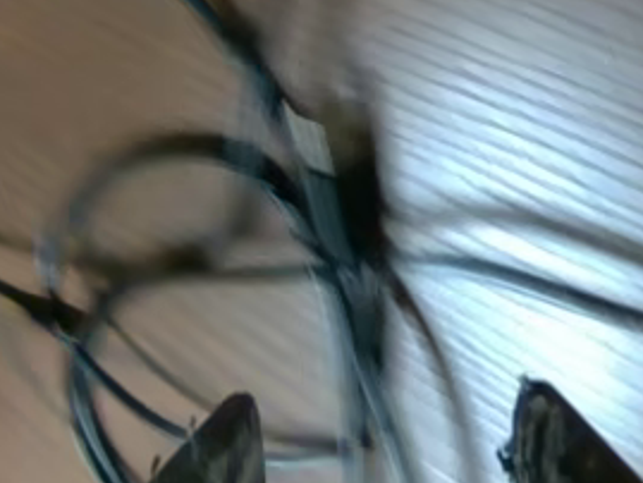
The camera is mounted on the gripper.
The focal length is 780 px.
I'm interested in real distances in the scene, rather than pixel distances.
<question>distance between the spot at pixel column 481, row 173 and the spot at pixel column 570, row 443?</question>
<answer>Approx. 3.4 inches</answer>
<question>dist the spot at pixel column 481, row 390 to the spot at pixel column 225, row 364?</question>
<answer>Approx. 3.2 inches</answer>
<question>Work out how far the spot at pixel column 481, row 390 is from the camera's viewpoint.</question>
<answer>Approx. 7.2 inches</answer>
